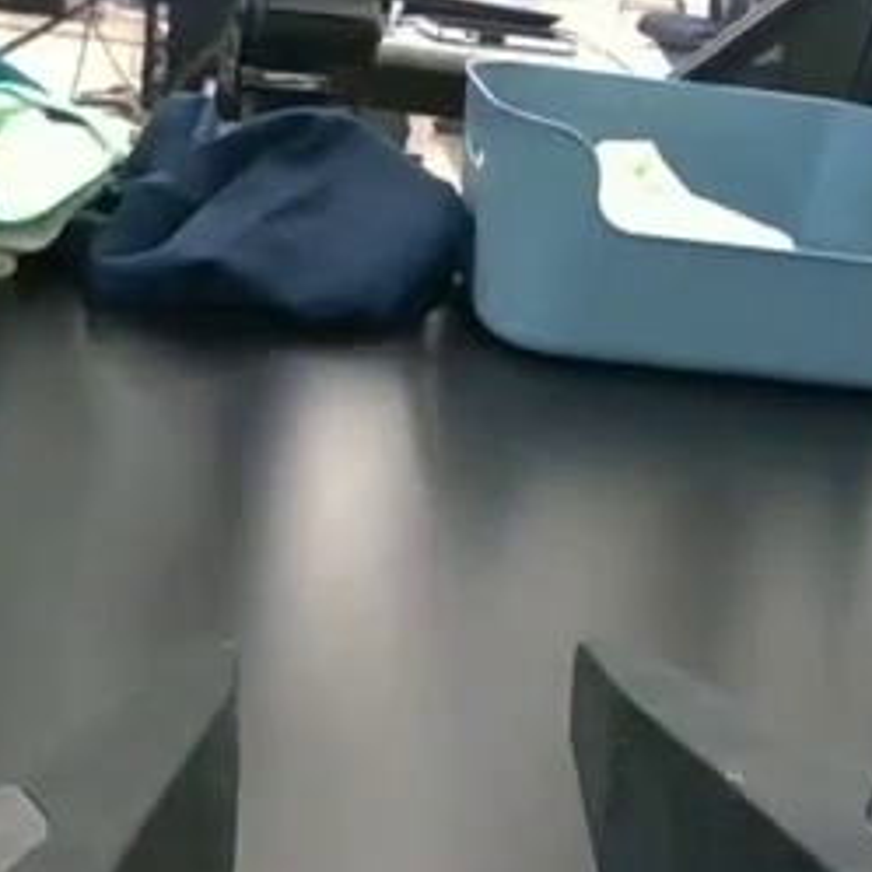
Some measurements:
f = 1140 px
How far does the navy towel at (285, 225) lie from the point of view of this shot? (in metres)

0.575

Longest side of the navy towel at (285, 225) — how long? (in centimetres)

17.9

